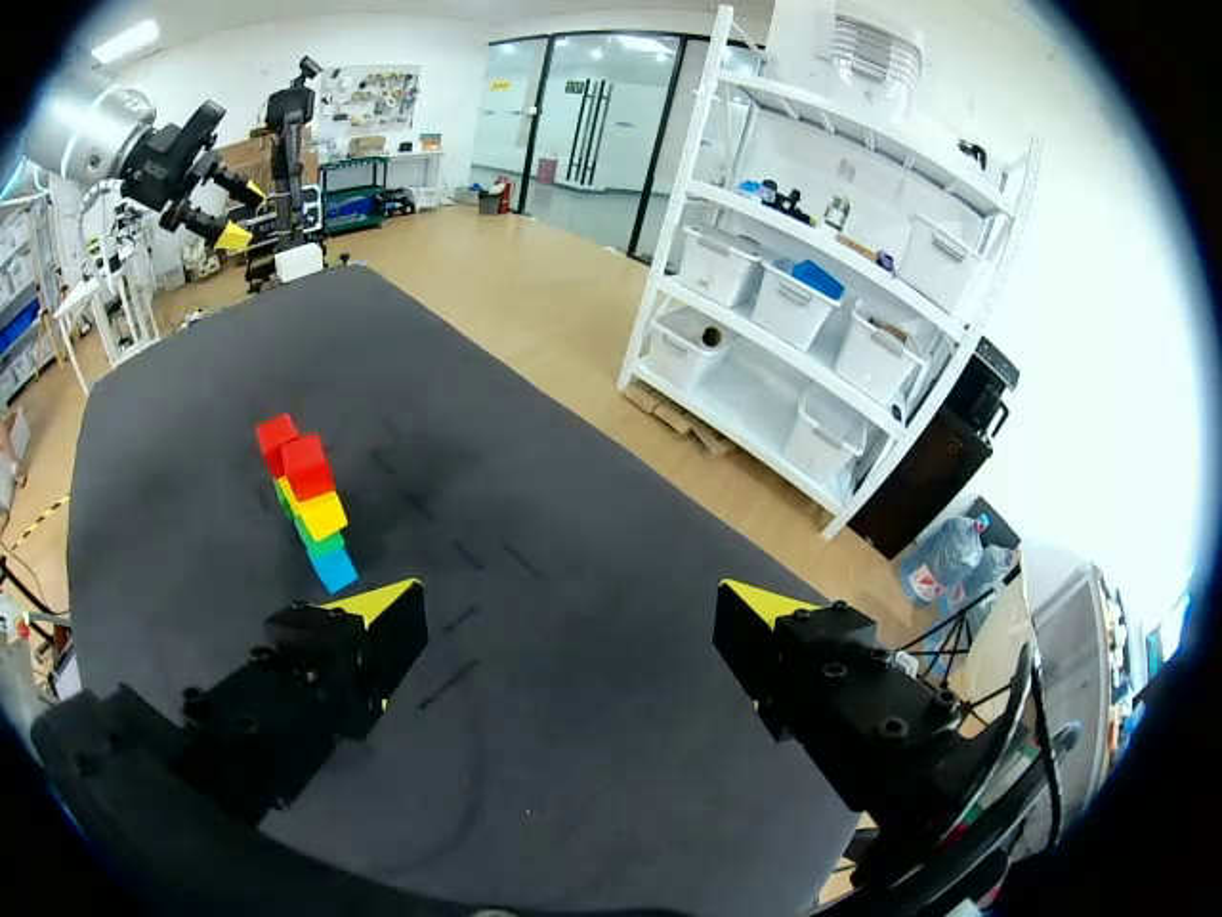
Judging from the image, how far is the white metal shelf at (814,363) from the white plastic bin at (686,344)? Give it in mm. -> roughly 492 mm
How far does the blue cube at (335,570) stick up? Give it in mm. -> Its top is 35 mm up.
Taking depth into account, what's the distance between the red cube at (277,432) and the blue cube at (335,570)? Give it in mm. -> Roughly 115 mm in a straight line.
